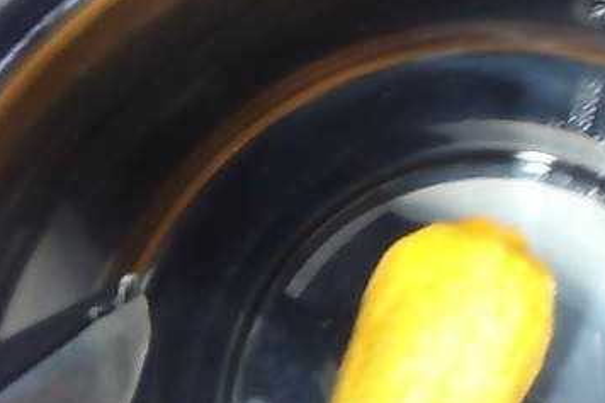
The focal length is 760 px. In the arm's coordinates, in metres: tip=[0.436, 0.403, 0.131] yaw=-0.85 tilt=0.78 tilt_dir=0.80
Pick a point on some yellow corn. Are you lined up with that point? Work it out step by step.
Yellow corn: pixel (439, 376)
Going straight down, the gripper lands at: (424, 320)
Gap right in the picture ≈ 0.003 m
Gap up in the picture ≈ -0.010 m
Picture right, in the arm's axes = (cos(yaw), sin(yaw)) = (cos(-0.85), sin(-0.85)) = (0.660, -0.751)
Picture up, in the arm's axes = (-sin(yaw), cos(yaw)) = (0.751, 0.660)
Move = gap right * picture right + gap up * picture up = 0.003 * (0.660, -0.751) + (-0.010) * (0.751, 0.660) = (-0.006, -0.009) m
Target = tip + move = (0.436, 0.403) + (-0.006, -0.009) = (0.430, 0.394) m
Length of the move = sqrt((-0.006)^2 + (-0.009)^2) = 0.011 m
Lined up (within 0.02 m)? 0.011 < 0.02, so yes
